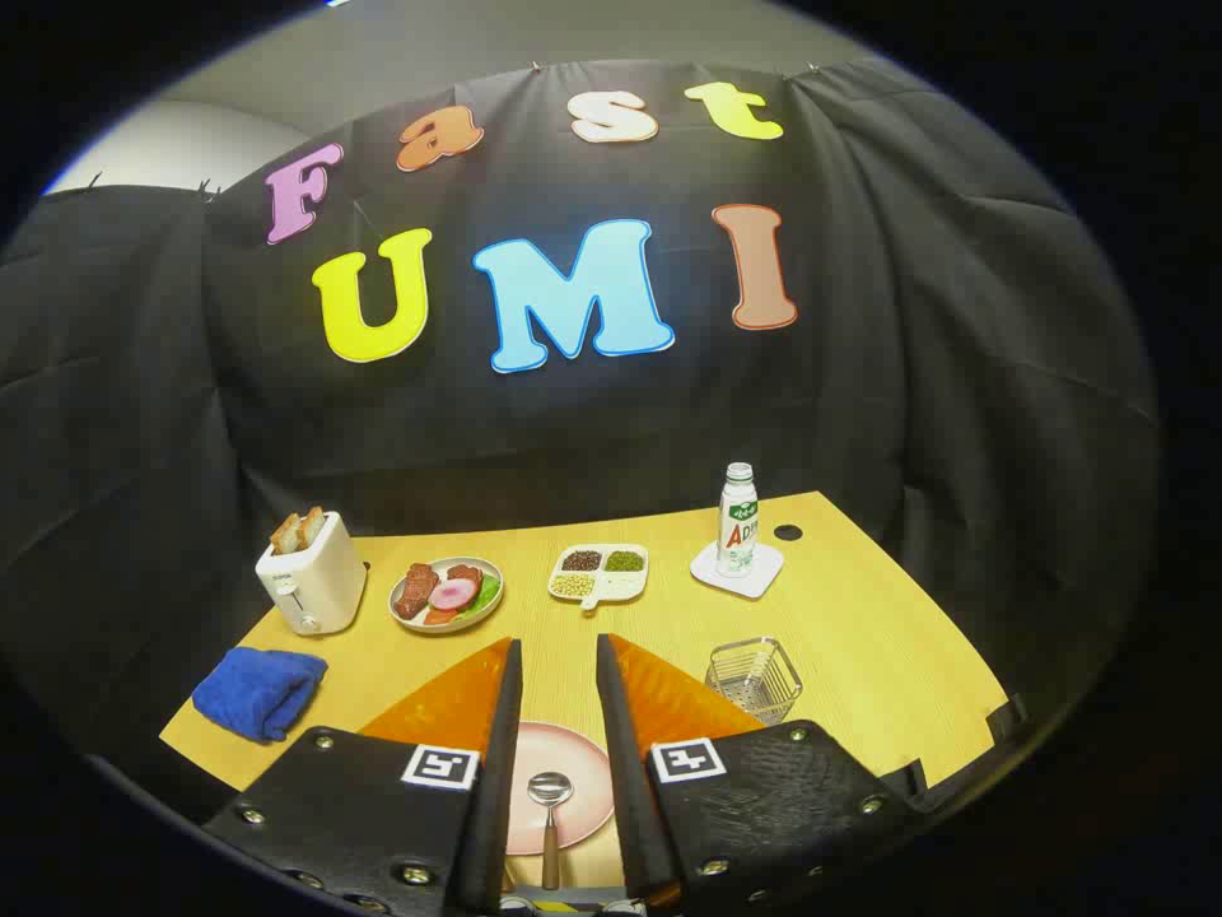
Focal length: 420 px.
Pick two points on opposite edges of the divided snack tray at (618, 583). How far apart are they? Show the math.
Actual size ≈ 16.2 cm
Edges: (549, 576), (647, 576)
Size in pixels = 647 - 549 = 98 px
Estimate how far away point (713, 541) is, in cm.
69.4
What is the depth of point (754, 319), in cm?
72.8
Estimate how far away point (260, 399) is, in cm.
90.2
